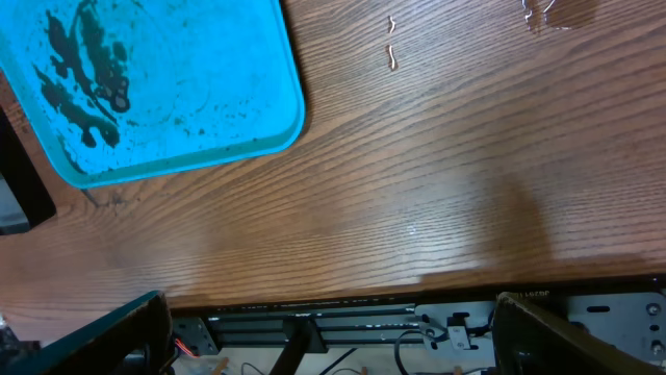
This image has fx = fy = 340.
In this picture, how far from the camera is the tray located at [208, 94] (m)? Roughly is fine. 0.36 m
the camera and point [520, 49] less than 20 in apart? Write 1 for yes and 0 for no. 1
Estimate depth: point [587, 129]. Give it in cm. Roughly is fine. 26 cm
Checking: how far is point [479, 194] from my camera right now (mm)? 305 mm
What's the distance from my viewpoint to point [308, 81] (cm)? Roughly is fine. 32 cm
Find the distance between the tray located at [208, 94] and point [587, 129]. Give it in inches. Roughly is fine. 14 in
